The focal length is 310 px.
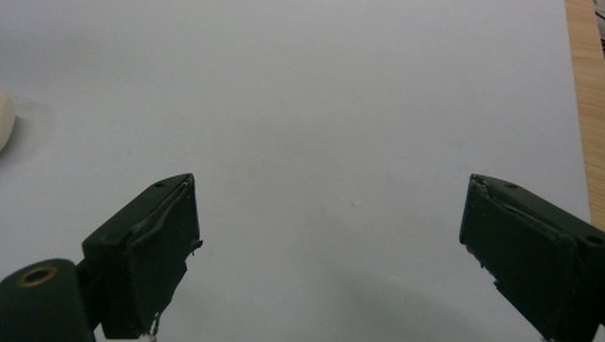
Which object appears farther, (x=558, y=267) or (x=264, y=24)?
(x=264, y=24)

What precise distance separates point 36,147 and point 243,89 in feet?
0.414

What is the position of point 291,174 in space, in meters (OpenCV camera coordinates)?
(-0.006, 0.002, 0.173)

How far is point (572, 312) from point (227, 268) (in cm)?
12.2

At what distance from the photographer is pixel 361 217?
0.521 feet

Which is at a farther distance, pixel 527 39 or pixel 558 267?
pixel 527 39

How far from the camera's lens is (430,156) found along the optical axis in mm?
181

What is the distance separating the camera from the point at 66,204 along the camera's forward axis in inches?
6.26

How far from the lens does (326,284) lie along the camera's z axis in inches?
5.53

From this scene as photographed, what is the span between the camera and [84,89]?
0.208 m

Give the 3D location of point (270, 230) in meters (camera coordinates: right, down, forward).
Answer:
(-0.016, 0.030, 0.155)

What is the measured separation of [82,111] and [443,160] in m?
0.225

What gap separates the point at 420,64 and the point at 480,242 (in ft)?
0.583

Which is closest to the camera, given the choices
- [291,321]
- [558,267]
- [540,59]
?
[558,267]

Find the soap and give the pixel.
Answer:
(4, 121)

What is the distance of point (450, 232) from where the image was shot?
0.155 meters

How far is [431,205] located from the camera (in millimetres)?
163

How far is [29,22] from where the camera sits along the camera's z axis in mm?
254
